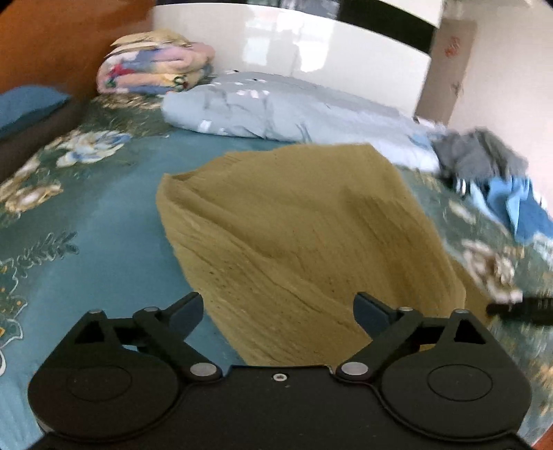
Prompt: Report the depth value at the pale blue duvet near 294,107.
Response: It's about 57.4 centimeters away.

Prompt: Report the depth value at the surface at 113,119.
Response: It's about 58.6 centimeters away.

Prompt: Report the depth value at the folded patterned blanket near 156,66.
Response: It's about 77.3 centimeters away.

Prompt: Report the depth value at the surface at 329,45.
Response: It's about 144.9 centimeters away.

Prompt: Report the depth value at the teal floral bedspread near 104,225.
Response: It's about 27.1 centimeters away.

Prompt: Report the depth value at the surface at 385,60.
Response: It's about 149.8 centimeters away.

